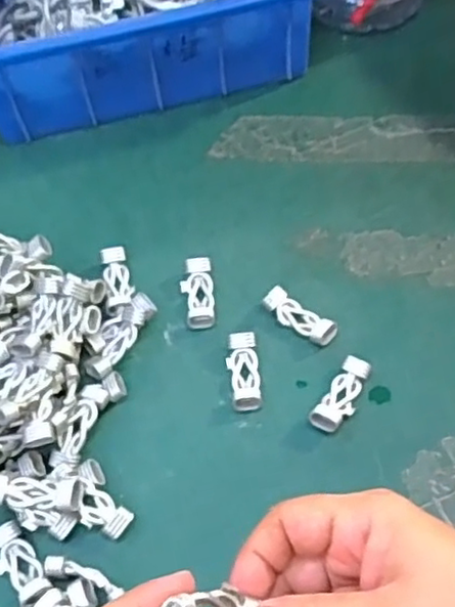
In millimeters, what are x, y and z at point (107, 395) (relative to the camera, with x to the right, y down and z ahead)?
(-62, 49, 347)

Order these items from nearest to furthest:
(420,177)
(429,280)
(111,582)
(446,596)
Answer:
1. (446,596)
2. (111,582)
3. (429,280)
4. (420,177)

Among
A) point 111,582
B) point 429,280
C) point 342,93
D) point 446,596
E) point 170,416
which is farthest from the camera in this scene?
point 342,93

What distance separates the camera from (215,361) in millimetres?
368

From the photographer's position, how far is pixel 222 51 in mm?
466

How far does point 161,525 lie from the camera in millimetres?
317

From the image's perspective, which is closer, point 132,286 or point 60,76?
point 132,286

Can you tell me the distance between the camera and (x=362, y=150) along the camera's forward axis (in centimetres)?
45.3

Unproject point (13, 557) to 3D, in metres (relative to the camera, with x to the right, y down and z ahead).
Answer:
(-0.101, 0.120, 0.309)

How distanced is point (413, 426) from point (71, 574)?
0.18 m

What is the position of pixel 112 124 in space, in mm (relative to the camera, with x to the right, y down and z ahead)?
(-79, -123, 483)

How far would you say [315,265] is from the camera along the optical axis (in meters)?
0.40

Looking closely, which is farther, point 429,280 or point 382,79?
point 382,79

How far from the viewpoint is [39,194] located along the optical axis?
450mm

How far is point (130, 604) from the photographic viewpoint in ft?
0.71

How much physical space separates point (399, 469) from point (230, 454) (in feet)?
0.28

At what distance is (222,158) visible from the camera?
0.46 meters

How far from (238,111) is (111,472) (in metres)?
0.27

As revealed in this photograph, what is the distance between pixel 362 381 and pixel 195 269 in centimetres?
11.8

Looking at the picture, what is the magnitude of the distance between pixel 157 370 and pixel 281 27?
0.811 ft

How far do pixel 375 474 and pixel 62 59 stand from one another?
1.041ft

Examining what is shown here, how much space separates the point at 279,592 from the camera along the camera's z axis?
25.1 cm
